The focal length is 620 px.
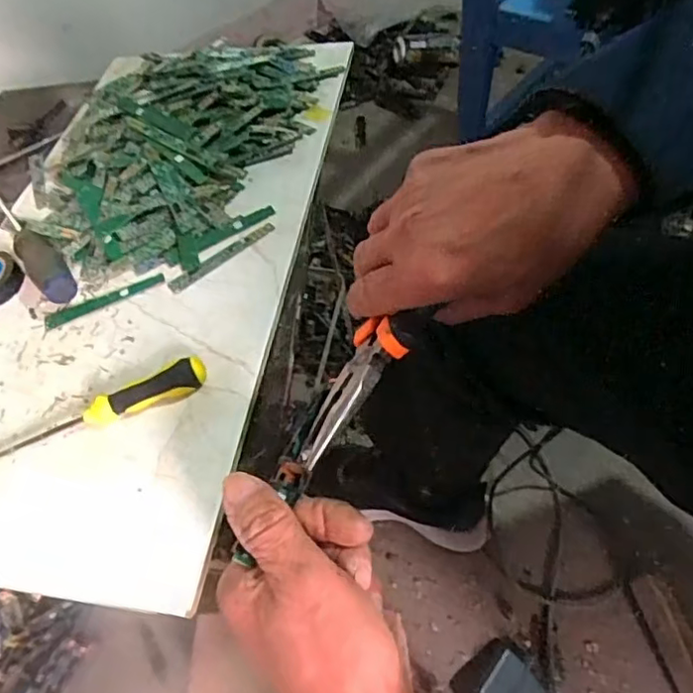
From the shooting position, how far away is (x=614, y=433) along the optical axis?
0.454 metres

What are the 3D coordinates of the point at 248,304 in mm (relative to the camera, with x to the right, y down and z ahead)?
(-75, -32, 464)

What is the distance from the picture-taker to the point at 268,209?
1.689ft

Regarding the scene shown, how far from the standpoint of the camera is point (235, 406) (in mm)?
415

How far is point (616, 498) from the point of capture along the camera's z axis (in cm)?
75.4

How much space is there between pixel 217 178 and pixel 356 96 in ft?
2.347

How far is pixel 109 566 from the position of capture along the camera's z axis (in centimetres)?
36.4

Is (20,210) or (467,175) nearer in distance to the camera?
(467,175)

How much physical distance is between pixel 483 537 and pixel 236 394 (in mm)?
447

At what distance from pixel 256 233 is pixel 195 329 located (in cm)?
10.0

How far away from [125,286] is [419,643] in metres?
0.509

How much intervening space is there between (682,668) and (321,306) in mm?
619

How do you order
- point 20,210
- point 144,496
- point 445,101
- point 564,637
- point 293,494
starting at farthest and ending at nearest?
point 445,101 → point 564,637 → point 20,210 → point 144,496 → point 293,494

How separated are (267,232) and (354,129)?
72.4cm

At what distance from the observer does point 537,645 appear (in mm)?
691

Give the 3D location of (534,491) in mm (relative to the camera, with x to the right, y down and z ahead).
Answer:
(236, 181, 785)

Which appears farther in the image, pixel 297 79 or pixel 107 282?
pixel 297 79

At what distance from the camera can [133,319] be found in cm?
47.1

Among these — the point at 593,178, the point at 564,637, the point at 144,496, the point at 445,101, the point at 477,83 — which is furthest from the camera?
the point at 445,101

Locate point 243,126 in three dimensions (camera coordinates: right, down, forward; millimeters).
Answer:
(-94, -200, 550)

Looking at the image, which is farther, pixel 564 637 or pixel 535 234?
pixel 564 637

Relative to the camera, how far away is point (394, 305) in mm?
296

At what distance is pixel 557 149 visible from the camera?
0.256 m
